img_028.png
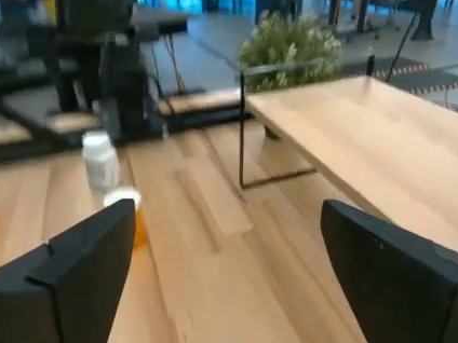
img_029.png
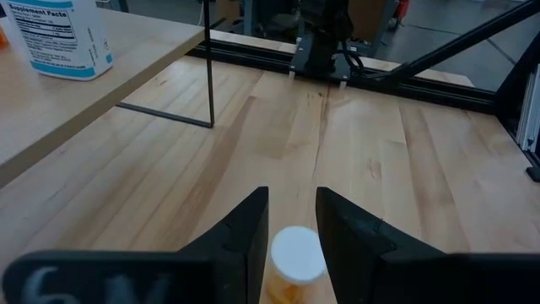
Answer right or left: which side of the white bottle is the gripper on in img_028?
Right.
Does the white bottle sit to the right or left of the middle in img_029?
Left.
